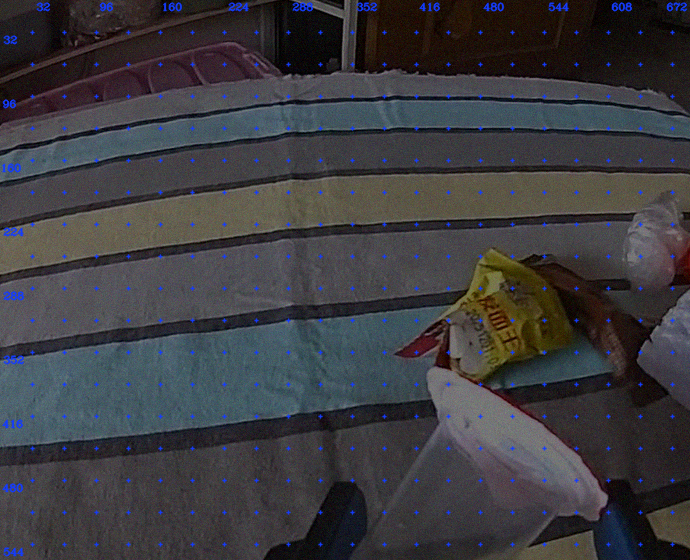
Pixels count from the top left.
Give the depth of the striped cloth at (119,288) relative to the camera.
It's 23.5 cm away.
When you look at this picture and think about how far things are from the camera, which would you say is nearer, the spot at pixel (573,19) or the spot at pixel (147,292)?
The spot at pixel (147,292) is in front.
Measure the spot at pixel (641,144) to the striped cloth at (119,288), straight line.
Roughly 33.5 cm in a straight line.
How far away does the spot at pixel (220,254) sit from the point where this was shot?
Close to 24.9 cm.
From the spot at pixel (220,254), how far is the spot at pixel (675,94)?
225.1 cm
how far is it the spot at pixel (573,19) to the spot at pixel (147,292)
Straight line: 162.7 cm.
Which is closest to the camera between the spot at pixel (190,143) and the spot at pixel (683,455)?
I'd say the spot at pixel (683,455).
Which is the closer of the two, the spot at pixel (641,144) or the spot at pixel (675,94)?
Pretty sure it's the spot at pixel (641,144).
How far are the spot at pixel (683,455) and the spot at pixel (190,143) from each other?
Roughly 31.0 cm.
